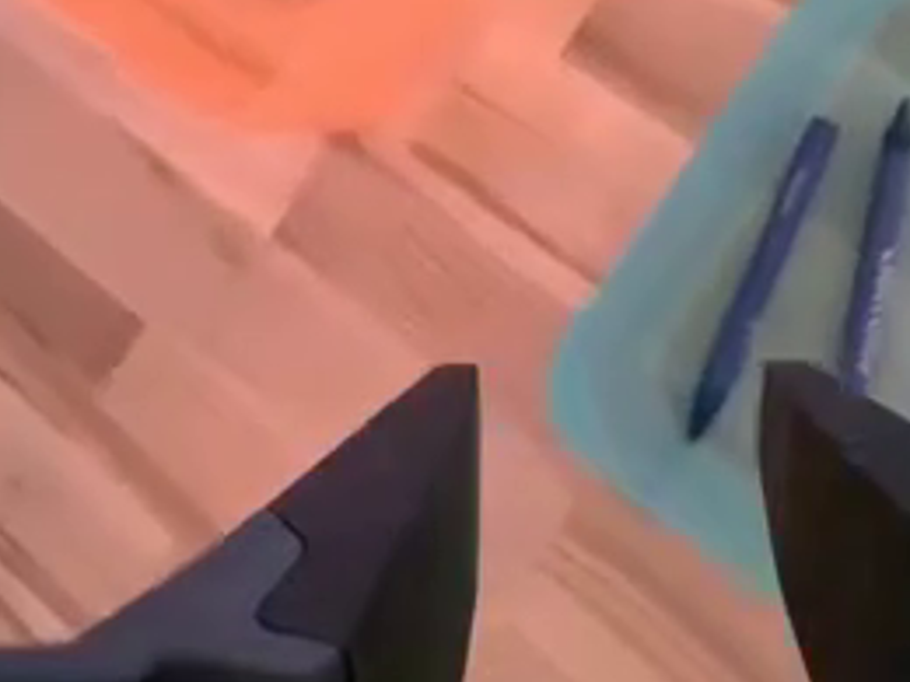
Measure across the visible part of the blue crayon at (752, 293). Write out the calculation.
Real span ≈ 9.0 cm
Opposite edges: (692, 439), (825, 119)
Span in the image = sqrt((825 - 692)^2 + (439 - 119)^2) = 347 px
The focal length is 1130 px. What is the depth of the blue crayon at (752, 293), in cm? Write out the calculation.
Distance = focal length * real span / span in the image = 1130 * 9.0 / 347 = 29.3 cm
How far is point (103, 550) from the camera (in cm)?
33.8
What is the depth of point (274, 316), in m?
0.33
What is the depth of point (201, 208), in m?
0.34
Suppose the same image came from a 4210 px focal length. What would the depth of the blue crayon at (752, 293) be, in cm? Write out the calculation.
Distance = focal length * real span / span in the image = 4210 * 9.0 / 347 = 109.2 cm
